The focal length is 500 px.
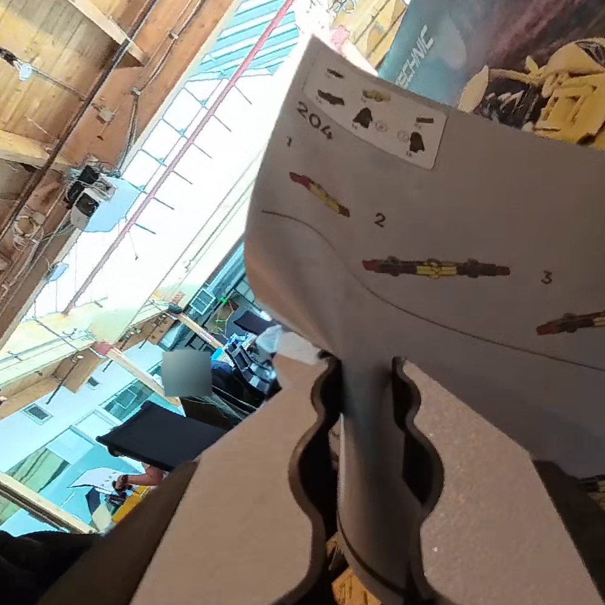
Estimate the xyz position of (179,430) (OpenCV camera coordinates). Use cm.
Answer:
(-37.2, 40.9, 152.0)

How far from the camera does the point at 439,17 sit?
0.428 m

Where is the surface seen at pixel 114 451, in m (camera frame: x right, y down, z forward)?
(-0.481, 0.401, 1.296)

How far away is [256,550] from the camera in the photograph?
0.235 ft

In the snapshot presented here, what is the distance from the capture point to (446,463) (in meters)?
0.087

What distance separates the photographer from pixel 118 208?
208.67 inches

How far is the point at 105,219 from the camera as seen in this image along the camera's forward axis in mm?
5206

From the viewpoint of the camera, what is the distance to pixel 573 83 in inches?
13.81

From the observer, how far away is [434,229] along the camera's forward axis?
0.165 metres

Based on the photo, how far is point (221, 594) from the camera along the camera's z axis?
64mm

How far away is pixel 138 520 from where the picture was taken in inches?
3.15

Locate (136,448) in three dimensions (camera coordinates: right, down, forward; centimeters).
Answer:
(-43.2, 39.9, 131.2)
